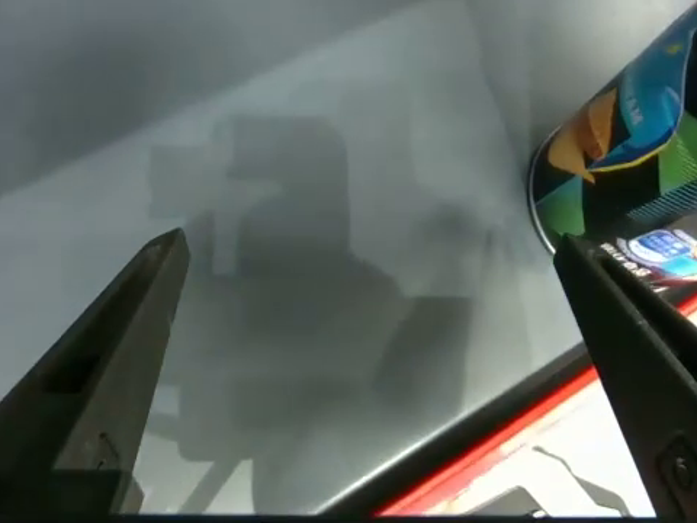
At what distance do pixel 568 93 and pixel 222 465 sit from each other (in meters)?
0.186

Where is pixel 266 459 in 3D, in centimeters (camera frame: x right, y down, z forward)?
(-2.5, 6.2, 14.9)

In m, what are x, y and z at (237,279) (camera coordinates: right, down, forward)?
(-0.038, 0.006, 0.164)

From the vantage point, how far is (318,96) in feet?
0.606

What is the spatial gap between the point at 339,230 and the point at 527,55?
0.106 metres

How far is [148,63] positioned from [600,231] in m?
0.171

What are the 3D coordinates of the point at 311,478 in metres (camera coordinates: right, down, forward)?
(-0.011, 0.068, 0.148)

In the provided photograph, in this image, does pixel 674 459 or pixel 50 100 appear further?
pixel 50 100

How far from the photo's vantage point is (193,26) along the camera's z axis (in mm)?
188

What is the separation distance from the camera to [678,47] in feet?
0.359

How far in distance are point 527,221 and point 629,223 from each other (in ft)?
0.146

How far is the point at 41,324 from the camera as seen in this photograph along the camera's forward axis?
6.16 inches

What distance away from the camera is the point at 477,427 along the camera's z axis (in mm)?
157

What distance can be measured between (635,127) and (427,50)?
3.79 inches

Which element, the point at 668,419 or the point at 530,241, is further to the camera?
the point at 530,241

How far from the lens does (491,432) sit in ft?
0.520

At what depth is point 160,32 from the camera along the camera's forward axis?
187 mm

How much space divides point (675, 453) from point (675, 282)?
0.083m

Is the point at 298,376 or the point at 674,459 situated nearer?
the point at 674,459

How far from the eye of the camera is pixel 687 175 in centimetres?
11.1

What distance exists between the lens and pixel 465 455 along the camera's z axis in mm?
156
